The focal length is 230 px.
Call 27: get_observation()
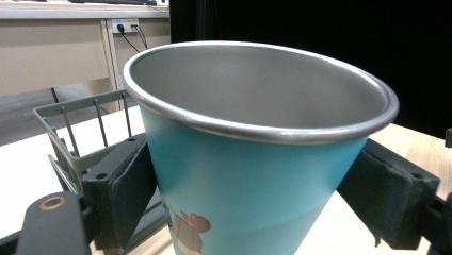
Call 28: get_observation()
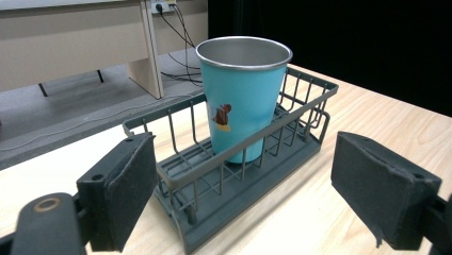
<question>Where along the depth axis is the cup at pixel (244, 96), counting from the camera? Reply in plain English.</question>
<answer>193 mm.</answer>
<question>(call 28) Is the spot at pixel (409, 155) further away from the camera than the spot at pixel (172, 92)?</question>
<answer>no</answer>
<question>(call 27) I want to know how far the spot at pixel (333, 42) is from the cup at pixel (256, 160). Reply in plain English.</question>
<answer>Around 950 mm, point to point.</answer>
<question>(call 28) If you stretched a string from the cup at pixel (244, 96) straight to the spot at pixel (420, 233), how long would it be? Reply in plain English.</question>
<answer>That's roughly 145 mm.</answer>
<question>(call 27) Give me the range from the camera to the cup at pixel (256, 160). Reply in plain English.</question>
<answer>The camera is 49 mm from the cup at pixel (256, 160).</answer>
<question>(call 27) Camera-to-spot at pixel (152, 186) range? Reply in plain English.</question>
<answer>Roughly 91 mm.</answer>
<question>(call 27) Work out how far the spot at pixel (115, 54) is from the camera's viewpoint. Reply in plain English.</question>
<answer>I'd estimate 1544 mm.</answer>
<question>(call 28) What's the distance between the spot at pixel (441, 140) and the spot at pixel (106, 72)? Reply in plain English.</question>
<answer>I get 2471 mm.</answer>
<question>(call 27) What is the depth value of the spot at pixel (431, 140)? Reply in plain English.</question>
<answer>It's about 393 mm away.</answer>
